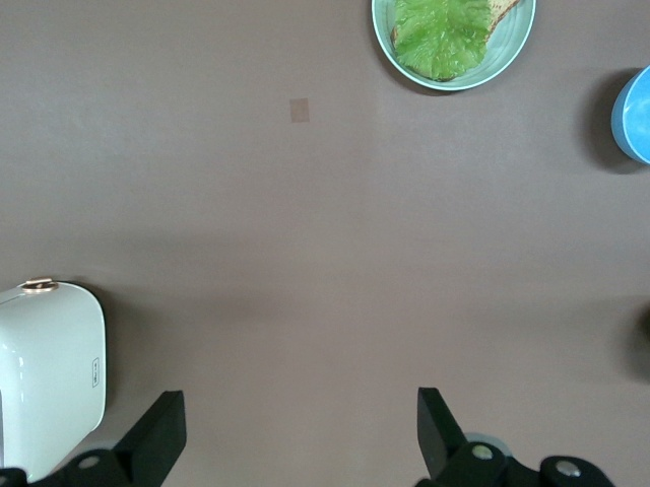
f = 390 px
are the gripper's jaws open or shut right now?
open

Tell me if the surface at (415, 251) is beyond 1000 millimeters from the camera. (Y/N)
N

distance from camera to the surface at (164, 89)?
515 millimeters

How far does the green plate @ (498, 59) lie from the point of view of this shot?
494 millimeters

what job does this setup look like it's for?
making a sandwich

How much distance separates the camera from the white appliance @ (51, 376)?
460 millimeters

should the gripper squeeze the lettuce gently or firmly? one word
gently

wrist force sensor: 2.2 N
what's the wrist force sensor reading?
2.2 N

